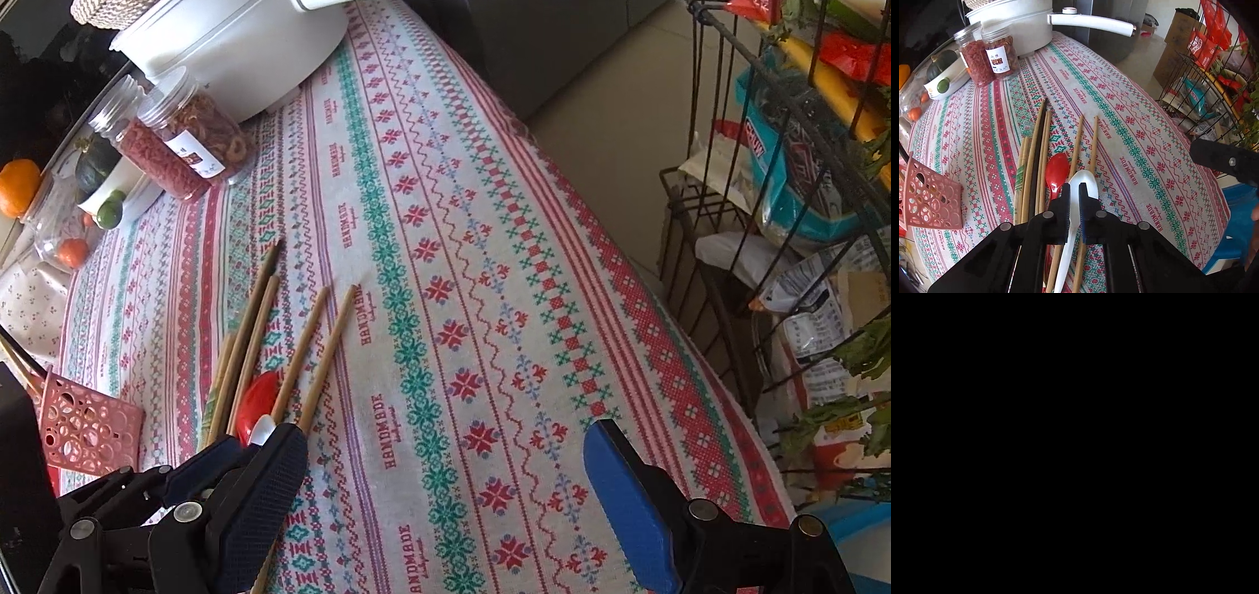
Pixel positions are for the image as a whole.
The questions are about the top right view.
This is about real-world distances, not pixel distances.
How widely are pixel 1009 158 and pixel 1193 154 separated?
20.0 cm

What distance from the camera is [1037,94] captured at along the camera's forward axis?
220mm

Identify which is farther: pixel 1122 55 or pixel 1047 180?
pixel 1122 55

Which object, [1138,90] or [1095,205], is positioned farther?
[1138,90]

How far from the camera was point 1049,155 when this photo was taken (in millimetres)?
174

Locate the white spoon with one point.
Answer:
(1087,180)

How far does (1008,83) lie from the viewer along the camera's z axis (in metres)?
0.234

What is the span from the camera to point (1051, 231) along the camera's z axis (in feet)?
0.218

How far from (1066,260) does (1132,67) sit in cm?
117.0

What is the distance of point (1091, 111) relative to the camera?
8.15 inches

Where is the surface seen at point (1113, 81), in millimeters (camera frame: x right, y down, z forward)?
(77, -141, 243)

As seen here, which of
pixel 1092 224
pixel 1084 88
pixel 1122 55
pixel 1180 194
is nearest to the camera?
pixel 1092 224

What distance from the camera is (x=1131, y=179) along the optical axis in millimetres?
162

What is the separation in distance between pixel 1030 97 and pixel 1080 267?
0.843 feet

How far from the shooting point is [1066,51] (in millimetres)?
293

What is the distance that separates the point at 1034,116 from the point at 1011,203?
0.129 m

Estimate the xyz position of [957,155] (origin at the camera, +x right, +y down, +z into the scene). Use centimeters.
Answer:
(-19.2, 0.6, 16.5)

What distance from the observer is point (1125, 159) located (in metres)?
0.174
